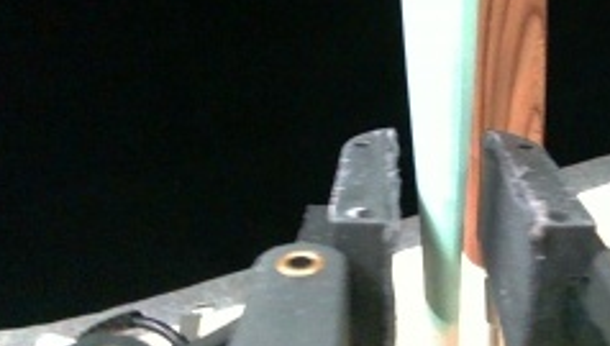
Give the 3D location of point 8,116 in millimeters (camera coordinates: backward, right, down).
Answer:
(-1076, -524, -105)

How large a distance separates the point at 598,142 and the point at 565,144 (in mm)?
105

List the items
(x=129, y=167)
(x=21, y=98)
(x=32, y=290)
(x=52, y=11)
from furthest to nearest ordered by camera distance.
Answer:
(x=32, y=290) > (x=129, y=167) > (x=21, y=98) > (x=52, y=11)

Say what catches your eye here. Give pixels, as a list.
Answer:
- green handle [444, 83]

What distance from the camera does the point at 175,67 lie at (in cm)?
106.9

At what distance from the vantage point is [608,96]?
130.7cm

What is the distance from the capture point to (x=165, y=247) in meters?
1.283

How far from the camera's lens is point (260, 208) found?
4.162 ft

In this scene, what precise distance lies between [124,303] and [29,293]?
0.621 feet

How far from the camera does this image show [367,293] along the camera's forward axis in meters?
0.082

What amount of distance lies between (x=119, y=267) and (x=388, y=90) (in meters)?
0.699

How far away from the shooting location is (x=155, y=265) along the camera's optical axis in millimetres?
1305

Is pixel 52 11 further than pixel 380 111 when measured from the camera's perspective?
No

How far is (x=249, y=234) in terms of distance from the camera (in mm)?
1301

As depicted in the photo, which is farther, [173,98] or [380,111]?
[380,111]

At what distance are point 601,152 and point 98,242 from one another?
1.242m

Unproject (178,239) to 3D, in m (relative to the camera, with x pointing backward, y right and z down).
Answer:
(-1.278, -0.269, 0.142)

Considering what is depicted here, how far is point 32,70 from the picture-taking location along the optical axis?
103.5cm
